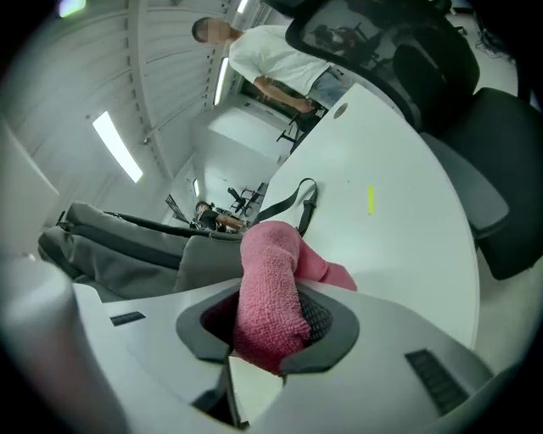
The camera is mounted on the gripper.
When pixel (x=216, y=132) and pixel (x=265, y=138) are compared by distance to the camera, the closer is pixel (x=216, y=132).
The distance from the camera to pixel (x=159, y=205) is 2.72m.
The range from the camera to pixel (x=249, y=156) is 3.35m.
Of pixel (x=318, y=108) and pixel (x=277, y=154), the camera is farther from pixel (x=277, y=154).
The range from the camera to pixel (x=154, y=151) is 1.96m.
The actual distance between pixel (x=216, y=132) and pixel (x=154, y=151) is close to 1.57m.
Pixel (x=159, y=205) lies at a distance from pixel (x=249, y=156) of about 2.76m.
